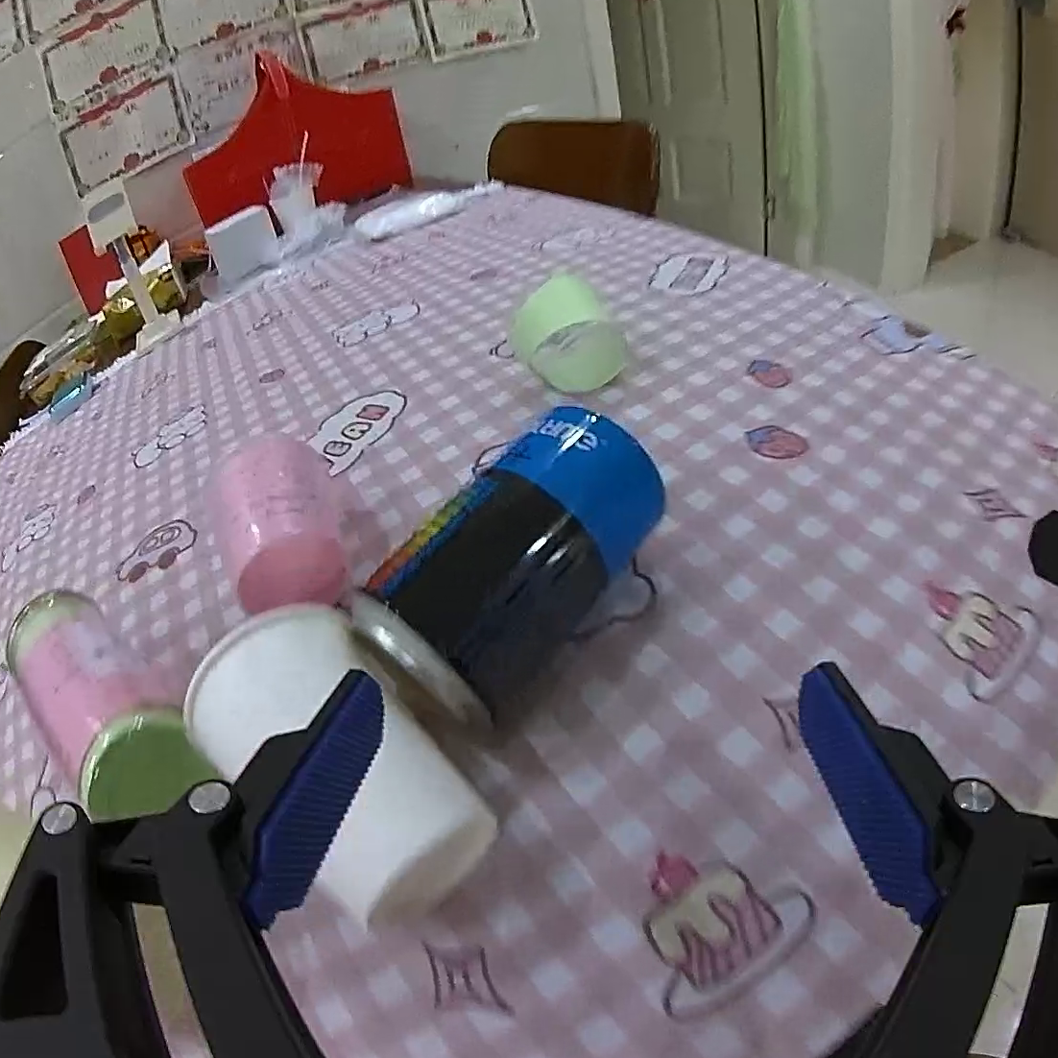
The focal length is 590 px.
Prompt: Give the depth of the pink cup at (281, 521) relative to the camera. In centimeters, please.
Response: 21.9 cm

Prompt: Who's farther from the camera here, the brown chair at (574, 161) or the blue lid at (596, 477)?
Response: The brown chair

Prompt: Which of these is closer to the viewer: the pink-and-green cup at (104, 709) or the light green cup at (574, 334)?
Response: The pink-and-green cup

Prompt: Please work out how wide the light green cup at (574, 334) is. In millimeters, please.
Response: 70 mm

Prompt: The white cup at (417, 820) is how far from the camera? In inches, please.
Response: 5.3 in

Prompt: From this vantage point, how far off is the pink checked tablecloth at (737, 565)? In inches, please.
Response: 9.5 in

